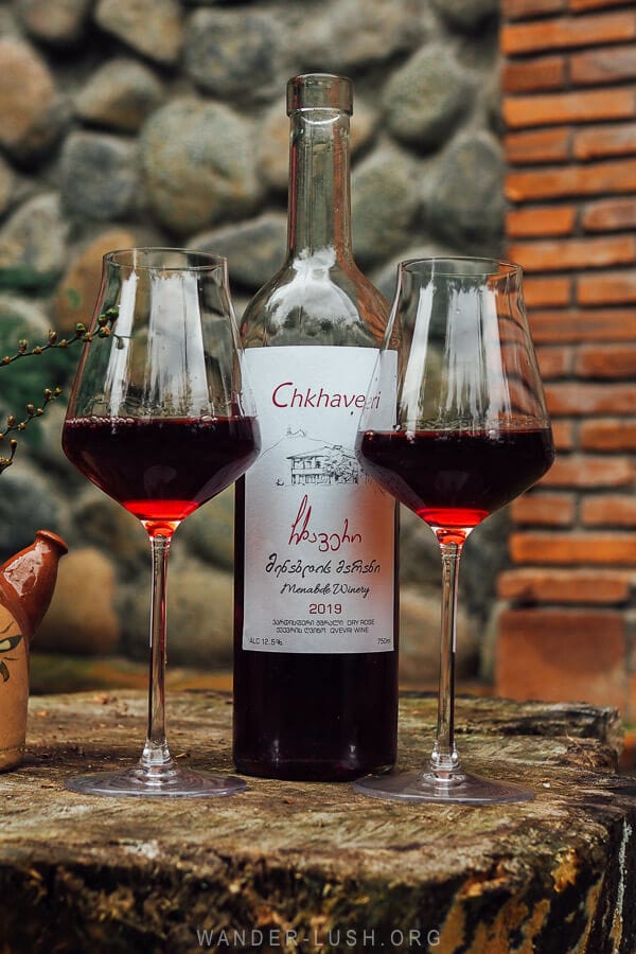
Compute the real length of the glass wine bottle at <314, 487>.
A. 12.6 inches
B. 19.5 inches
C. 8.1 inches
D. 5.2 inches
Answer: A
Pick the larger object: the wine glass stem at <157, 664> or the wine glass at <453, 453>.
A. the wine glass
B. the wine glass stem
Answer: A
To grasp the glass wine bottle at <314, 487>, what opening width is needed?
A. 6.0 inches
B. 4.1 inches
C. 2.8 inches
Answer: C
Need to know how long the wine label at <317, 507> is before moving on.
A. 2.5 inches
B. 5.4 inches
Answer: B
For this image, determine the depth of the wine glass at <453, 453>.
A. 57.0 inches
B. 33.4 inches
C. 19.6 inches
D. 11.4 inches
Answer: B
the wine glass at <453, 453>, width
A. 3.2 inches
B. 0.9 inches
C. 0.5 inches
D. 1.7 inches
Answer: A
